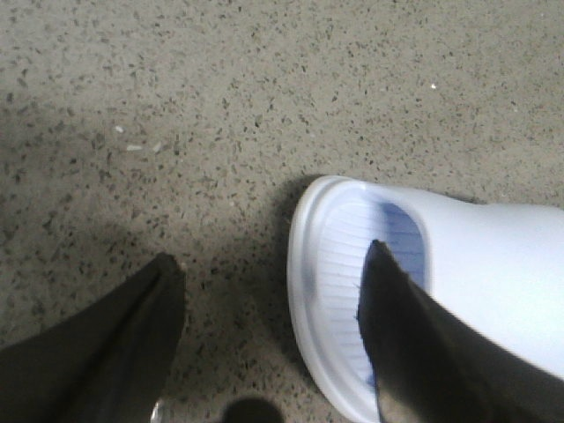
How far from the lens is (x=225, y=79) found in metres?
0.18

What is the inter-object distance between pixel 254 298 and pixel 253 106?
8.0cm

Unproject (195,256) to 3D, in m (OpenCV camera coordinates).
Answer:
(-0.032, 0.024, 0.160)

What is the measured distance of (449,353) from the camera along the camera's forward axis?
0.08 meters

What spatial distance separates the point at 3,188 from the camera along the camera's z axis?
5.28 inches

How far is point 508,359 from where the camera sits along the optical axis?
0.243 ft

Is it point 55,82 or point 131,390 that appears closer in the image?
point 131,390

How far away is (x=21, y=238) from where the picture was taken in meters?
0.13

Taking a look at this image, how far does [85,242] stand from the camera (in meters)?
0.14

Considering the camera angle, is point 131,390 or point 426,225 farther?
point 426,225

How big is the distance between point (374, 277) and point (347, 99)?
0.12m

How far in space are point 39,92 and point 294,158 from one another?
0.326ft

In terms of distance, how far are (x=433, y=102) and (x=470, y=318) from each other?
0.422 feet

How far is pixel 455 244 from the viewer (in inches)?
6.55

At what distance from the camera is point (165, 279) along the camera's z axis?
0.10 metres

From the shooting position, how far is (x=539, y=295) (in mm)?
170

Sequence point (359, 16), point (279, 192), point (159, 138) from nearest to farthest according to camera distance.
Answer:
point (159, 138), point (279, 192), point (359, 16)

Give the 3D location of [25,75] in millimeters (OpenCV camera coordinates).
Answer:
(-85, -38, 143)

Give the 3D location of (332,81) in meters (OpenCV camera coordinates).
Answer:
(0.024, -0.054, 0.211)

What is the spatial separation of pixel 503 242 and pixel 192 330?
124 mm

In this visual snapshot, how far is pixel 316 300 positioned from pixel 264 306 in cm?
2.7

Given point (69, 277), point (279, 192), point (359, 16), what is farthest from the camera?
point (359, 16)
